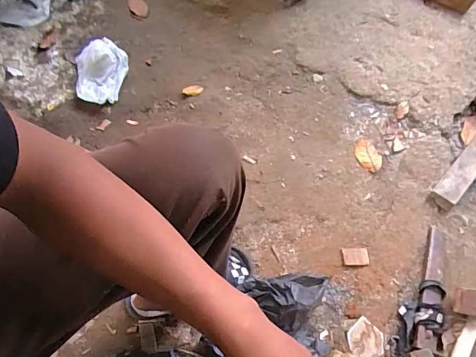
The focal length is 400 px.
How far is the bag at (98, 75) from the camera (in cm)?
103.0
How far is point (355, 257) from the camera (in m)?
0.906
